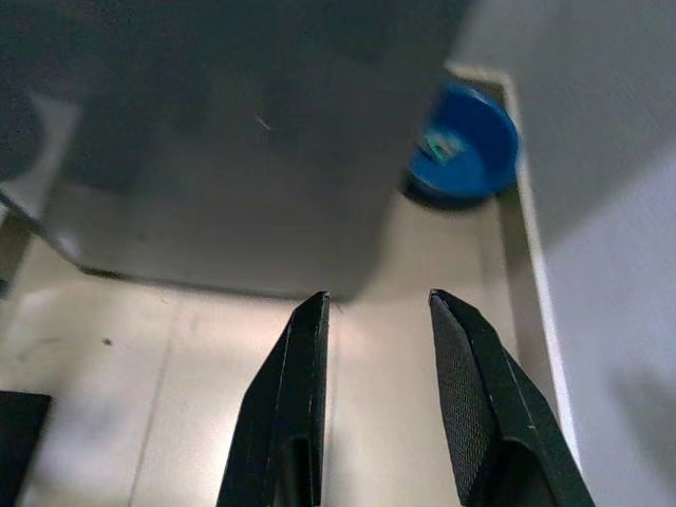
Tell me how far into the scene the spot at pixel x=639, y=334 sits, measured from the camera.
Maybe 0.53 metres.
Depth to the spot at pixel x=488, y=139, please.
The camera is 0.91 metres from the spot at pixel x=488, y=139.
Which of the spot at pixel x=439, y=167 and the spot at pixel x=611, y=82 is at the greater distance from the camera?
The spot at pixel x=439, y=167 sits farther back.
